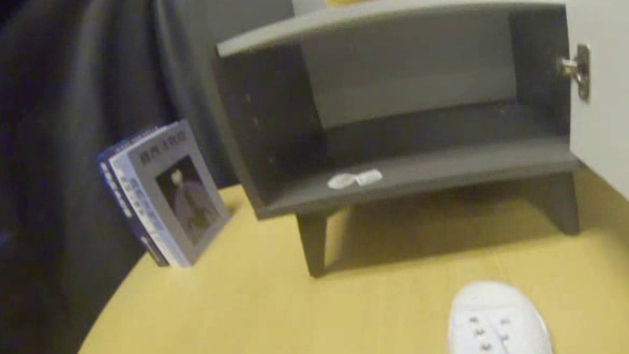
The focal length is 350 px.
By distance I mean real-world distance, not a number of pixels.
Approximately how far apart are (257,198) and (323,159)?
0.443 feet

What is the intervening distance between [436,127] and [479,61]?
18.1 centimetres

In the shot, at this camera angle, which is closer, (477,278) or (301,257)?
(477,278)

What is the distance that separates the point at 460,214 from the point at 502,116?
17.9 centimetres

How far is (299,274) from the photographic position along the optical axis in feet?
1.515

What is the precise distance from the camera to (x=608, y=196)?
376 millimetres

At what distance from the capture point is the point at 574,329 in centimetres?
22.5

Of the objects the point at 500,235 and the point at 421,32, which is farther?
the point at 421,32

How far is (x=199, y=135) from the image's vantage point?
85.6 cm

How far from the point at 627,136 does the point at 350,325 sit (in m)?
0.340

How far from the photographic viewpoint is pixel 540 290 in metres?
0.286

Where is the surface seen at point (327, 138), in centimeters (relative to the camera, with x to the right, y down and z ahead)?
(1.8, -6.9, 56.2)

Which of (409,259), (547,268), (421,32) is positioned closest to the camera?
(547,268)

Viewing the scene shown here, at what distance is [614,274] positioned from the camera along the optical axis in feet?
0.846

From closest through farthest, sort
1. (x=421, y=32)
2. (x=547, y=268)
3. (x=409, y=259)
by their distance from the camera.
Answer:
(x=547, y=268) → (x=409, y=259) → (x=421, y=32)

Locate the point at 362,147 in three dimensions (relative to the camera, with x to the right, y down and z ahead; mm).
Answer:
(63, -45, 474)

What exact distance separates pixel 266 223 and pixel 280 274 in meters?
0.165

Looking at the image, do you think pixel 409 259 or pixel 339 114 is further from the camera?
pixel 339 114

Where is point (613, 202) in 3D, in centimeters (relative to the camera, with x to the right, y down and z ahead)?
(40.9, 2.1, 36.0)

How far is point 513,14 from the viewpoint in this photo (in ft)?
1.421

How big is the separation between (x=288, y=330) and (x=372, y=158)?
254mm

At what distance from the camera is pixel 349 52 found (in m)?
0.566

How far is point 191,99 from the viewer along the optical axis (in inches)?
32.71
